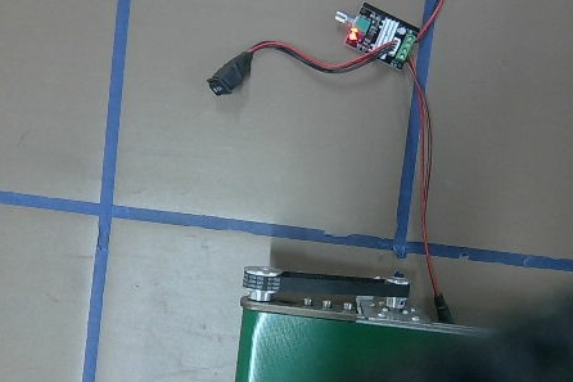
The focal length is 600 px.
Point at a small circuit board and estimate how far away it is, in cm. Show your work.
Position in the image: (374, 27)
Edges: (349, 19), (411, 51)
Span in pixels = sqrt((411 - 349)**2 + (51 - 19)**2) = 70 px
Physical span ~ 5.4 cm
Distance from the camera = focal length * physical span / span in pixels = 600 * 5.4 / 70 = 46.3 cm
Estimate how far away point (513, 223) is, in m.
0.48
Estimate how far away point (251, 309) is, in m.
0.41
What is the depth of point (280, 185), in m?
0.48
